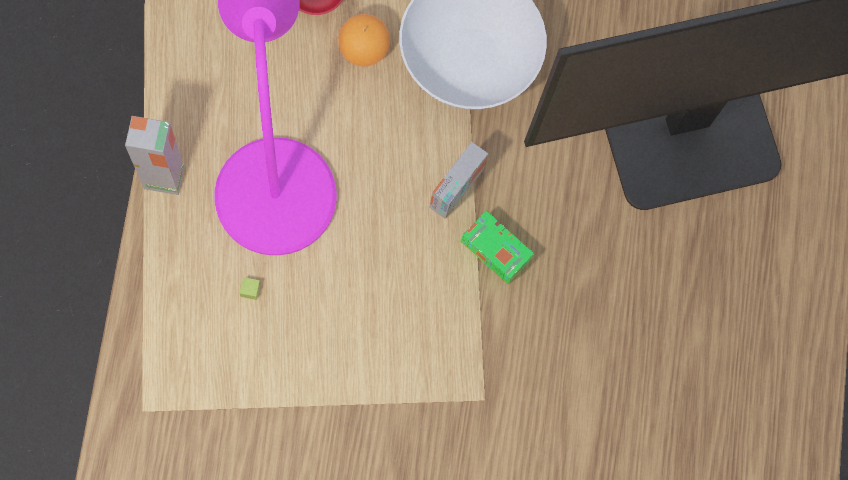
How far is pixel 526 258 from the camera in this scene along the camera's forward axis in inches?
77.17

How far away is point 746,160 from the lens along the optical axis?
6.688 ft

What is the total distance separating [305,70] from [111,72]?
784 mm

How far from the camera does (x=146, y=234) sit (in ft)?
6.481

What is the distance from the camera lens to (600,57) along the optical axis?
1.620 metres

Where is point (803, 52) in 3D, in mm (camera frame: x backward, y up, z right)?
(-1790, 222, 449)

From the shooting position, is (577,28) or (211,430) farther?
(577,28)

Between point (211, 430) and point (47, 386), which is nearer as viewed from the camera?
point (211, 430)

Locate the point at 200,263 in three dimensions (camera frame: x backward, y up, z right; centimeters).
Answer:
(-197.0, -3.1, -29.1)

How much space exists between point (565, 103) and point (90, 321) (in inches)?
45.86

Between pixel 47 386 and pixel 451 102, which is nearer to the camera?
pixel 451 102

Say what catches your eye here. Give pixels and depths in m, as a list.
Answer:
- monitor (694, 90): 1.828 m

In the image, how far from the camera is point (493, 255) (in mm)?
1959

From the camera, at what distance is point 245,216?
6.464 ft

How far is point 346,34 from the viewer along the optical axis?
2.000m

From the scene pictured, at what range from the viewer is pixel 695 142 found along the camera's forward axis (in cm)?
204.1

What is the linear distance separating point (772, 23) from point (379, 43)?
559 millimetres

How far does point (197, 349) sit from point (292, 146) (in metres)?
0.294
